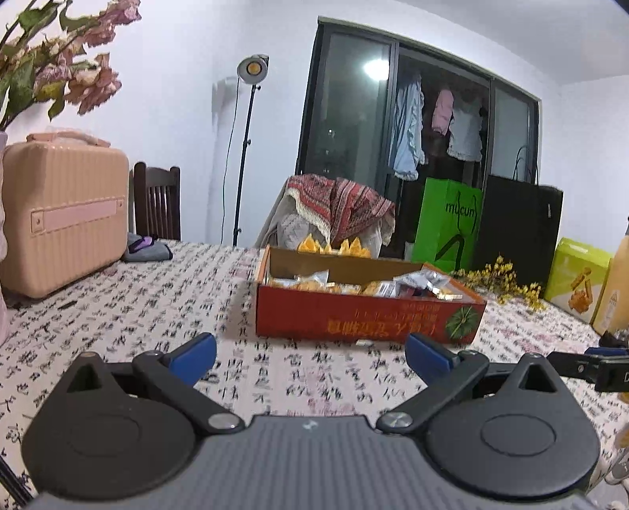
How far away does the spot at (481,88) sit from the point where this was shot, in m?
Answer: 2.32
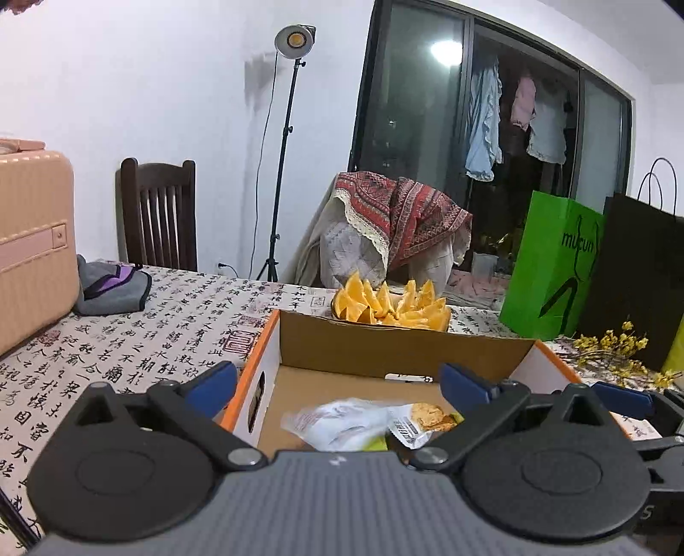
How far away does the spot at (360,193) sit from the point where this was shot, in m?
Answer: 1.11
